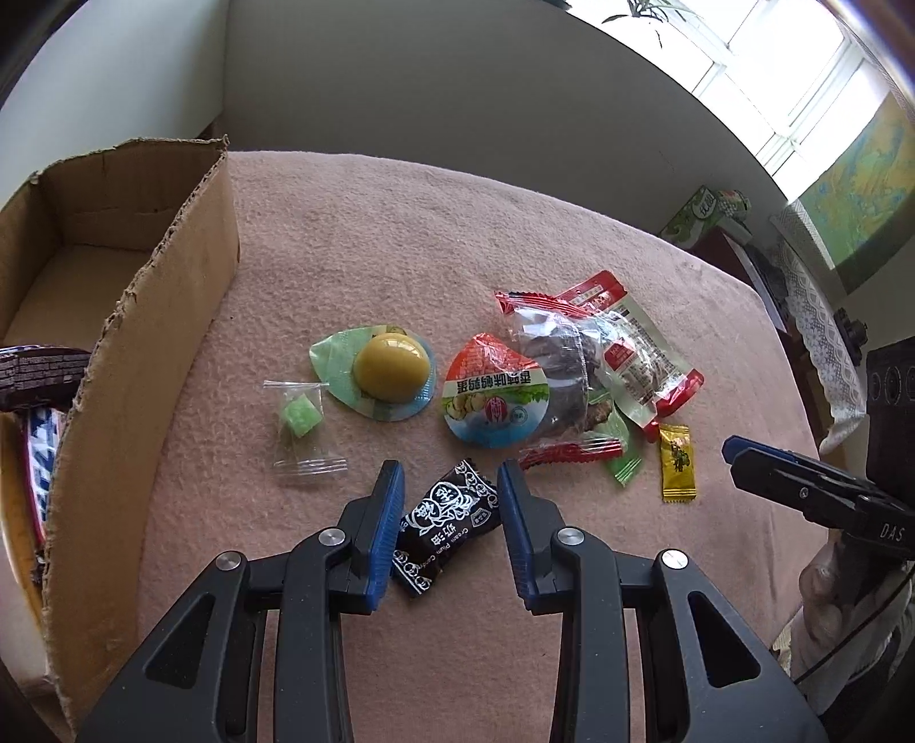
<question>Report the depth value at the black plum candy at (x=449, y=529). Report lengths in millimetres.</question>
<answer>Roughly 110 mm.</answer>
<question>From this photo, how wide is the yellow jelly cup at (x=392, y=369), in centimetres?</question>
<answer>Around 2.8 cm across.</answer>
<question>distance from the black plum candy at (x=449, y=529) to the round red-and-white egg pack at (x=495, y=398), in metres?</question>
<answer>Straight line: 0.052 m.</answer>
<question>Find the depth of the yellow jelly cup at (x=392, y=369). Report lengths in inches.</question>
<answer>Roughly 5.1 in from the viewpoint.</answer>
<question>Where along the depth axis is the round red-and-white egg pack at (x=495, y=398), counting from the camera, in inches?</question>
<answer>That's 5.2 in.</answer>
